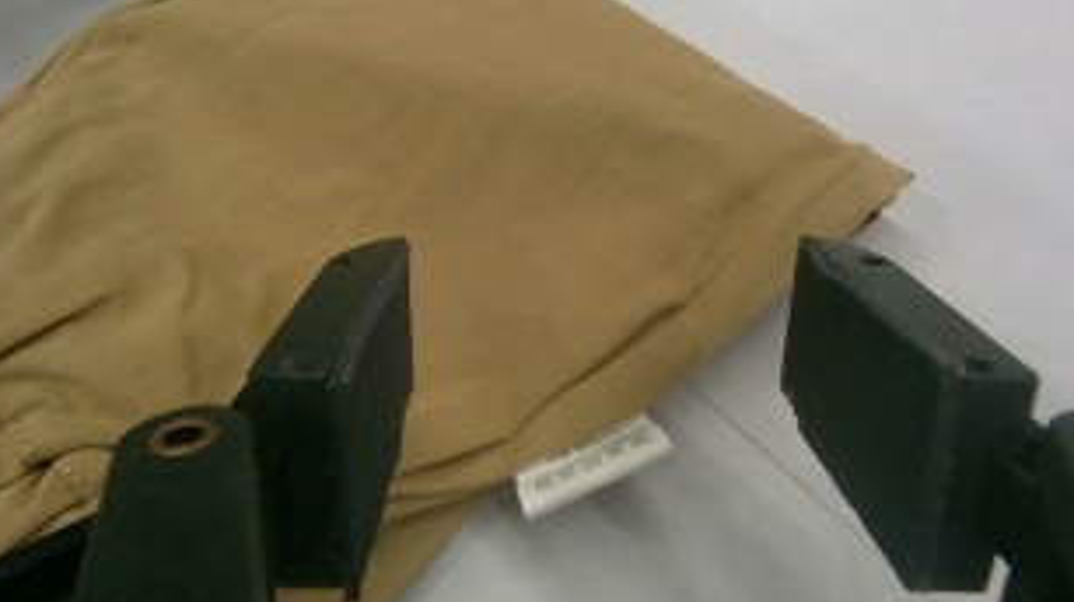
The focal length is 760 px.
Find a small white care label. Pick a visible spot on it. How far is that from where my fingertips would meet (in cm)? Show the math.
Where the fingertips would meet: at (590, 309), depth ≈ 11.2 cm
Small white care label: at (592, 463), depth ≈ 13.8 cm
Ahead = object depth − fingertip depth = 13.8 − 11.2 = 2.6 cm
Right of the fingertips ≈ 0.3 cm
Down from the fingertips ≈ 3.0 cm
Total distance = √(ahead² + right² + down²) = √(2.6² + 0.3² + 3.0²) = 4.0 cm
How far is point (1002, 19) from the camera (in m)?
0.196
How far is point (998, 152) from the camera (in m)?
0.173
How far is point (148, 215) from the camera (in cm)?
19.2
